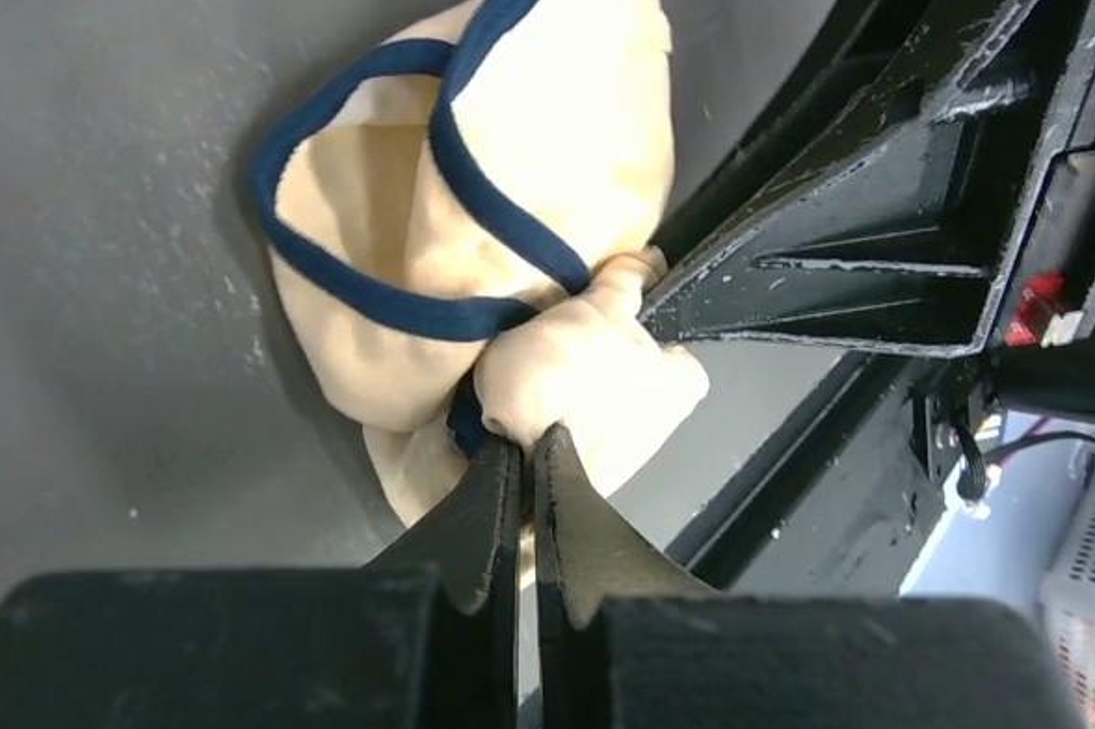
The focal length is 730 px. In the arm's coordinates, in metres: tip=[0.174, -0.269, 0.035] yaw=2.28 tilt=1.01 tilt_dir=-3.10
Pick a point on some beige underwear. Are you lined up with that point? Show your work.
Beige underwear: at (534, 183)
Where the gripper would land, going straight down: (459, 424)
Gap right in the picture: about 0.003 m
Gap up in the picture: about 0.053 m
Picture right, in the arm's axes = (cos(yaw), sin(yaw)) = (cos(2.28), sin(2.28)) = (-0.651, 0.759)
Picture up, in the arm's axes = (-sin(yaw), cos(yaw)) = (-0.759, -0.651)
Move = gap right * picture right + gap up * picture up = 0.003 * (-0.651, 0.759) + 0.053 * (-0.759, -0.651) = (-0.042, -0.032) m
Goal = tip + move = (0.174, -0.269) + (-0.042, -0.032) = (0.132, -0.301) m
Distance to move = sqrt((-0.042)^2 + (-0.032)^2) = 0.053 m
Lined up (within 0.02 m)? 0.053 >= 0.02, so no
